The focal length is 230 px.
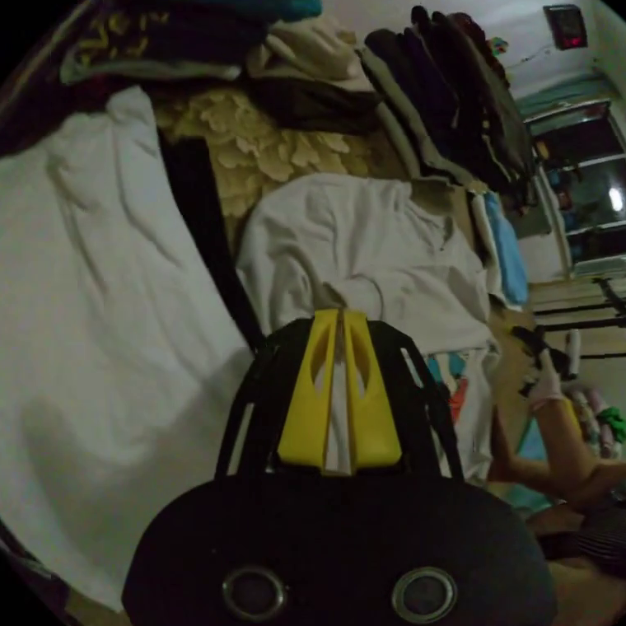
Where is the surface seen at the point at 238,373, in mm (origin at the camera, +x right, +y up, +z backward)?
(-55, -43, -161)

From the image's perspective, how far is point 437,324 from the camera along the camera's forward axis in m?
0.39

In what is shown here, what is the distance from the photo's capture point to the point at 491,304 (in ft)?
2.00

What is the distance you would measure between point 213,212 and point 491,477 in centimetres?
102.9

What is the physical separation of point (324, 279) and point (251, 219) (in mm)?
102

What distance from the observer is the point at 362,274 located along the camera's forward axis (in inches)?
11.82

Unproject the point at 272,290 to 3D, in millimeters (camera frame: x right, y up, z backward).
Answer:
(-42, 23, -235)

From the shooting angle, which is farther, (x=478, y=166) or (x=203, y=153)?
(x=478, y=166)

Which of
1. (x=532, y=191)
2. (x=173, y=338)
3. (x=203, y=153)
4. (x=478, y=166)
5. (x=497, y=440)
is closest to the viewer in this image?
(x=173, y=338)

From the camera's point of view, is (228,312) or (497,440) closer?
(228,312)

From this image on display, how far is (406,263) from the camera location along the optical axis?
0.36m

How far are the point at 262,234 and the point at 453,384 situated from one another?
43.3 centimetres

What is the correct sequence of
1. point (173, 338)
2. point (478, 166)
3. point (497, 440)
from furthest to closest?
point (497, 440) → point (478, 166) → point (173, 338)

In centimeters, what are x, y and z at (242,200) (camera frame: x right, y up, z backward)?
(-8.2, 12.7, -24.3)

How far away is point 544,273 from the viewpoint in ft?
7.61

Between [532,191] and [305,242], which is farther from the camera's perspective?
[532,191]

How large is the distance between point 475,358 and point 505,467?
0.48m

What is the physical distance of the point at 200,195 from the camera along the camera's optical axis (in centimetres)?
18.8

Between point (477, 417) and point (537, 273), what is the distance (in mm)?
3625

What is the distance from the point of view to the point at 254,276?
0.23 meters

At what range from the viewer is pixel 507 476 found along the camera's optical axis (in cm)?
47.4

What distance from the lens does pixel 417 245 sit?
0.39m

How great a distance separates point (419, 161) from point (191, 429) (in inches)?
22.45
